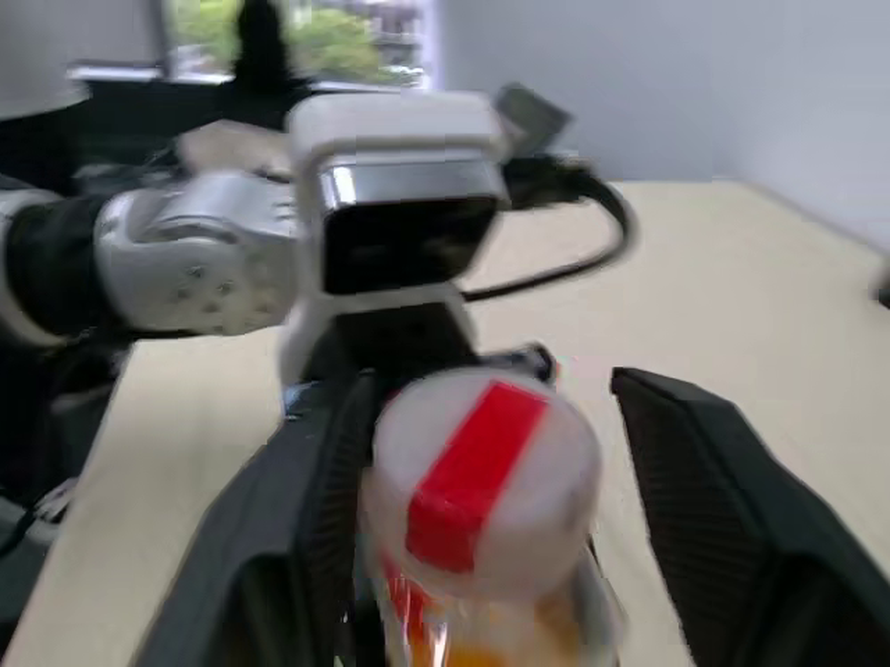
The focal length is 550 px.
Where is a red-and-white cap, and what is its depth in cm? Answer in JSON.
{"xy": [480, 487], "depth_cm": 8.8}
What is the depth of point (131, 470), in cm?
29.5
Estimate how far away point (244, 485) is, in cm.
6.7
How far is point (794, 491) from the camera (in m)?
0.066
